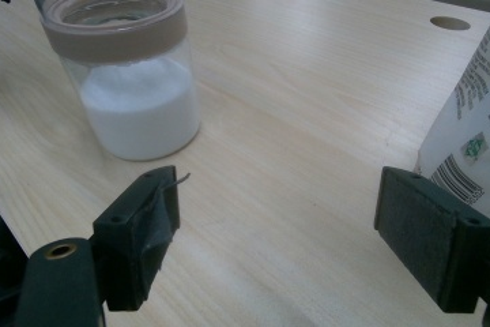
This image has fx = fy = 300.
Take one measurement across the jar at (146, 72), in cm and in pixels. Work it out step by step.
True size ≈ 7.0 cm
Edge pixels: (74, 83), (190, 66)
Apparent size = √((190 - 74)² + (83 - 66)²) = 117 px
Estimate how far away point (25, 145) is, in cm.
22.7
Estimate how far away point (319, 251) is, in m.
0.164
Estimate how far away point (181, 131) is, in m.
0.212
